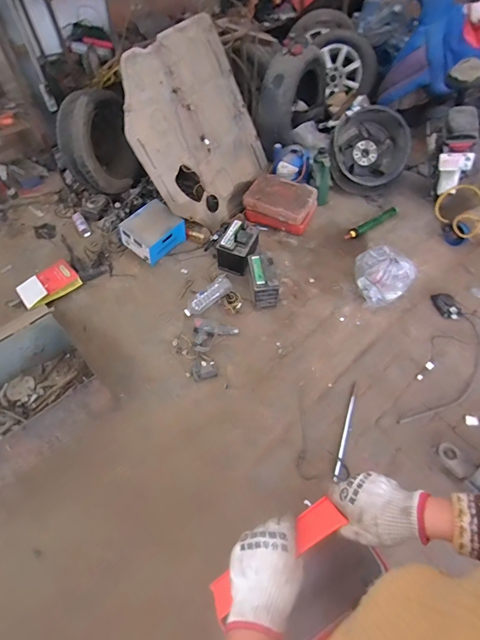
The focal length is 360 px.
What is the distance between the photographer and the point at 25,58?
1.89m

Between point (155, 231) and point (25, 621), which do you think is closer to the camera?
point (25, 621)

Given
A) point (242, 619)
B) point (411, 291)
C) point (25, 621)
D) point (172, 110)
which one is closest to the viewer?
point (242, 619)

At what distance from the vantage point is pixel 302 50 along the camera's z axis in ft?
5.92

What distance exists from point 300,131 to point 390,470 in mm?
1763

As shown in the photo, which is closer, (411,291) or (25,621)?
(25,621)

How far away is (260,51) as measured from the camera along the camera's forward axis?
1.97 meters

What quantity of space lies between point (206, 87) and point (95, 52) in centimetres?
79.9

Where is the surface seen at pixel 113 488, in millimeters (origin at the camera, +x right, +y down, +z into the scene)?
(-498, 665, 1403)

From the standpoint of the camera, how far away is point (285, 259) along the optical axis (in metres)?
1.94

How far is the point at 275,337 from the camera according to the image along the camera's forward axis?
175.3 centimetres

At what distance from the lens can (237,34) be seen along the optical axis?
187.4 centimetres

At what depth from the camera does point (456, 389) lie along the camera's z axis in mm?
1668

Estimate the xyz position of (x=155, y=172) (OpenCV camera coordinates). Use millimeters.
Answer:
(-410, -722, 1735)

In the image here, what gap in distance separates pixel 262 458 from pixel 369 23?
98.64 inches

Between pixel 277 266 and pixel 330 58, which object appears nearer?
pixel 277 266

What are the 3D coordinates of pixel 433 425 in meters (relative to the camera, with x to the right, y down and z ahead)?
(0.849, 0.465, 1.563)

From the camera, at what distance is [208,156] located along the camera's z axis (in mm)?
1880

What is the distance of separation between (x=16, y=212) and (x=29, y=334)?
3.336 ft

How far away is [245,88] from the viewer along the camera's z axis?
2.04 m

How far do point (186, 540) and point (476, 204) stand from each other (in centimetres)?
229.0

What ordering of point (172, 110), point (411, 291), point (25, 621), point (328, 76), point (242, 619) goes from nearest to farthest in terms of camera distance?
point (242, 619) → point (25, 621) → point (172, 110) → point (411, 291) → point (328, 76)

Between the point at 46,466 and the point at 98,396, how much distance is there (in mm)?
323
